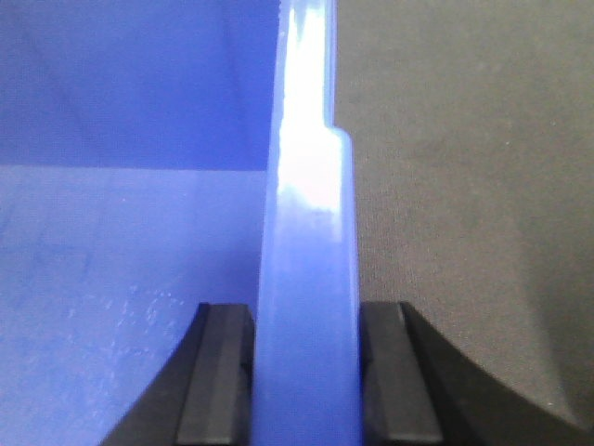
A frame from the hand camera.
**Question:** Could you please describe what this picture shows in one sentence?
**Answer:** A close-up from a gripper camera shows a smooth, shiny blue object between two dark gripper fingers, with a blue bin-like surface on the left and a plain grey-brown surface on the right.

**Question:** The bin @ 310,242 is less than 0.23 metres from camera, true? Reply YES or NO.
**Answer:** YES

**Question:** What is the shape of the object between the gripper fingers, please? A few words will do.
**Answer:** Long and narrow, with rounded edges

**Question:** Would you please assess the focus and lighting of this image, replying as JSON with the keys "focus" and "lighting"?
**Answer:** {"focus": "somewhat soft, with little fine detail", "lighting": "moderate, with bright reflections along the top of the central object"}

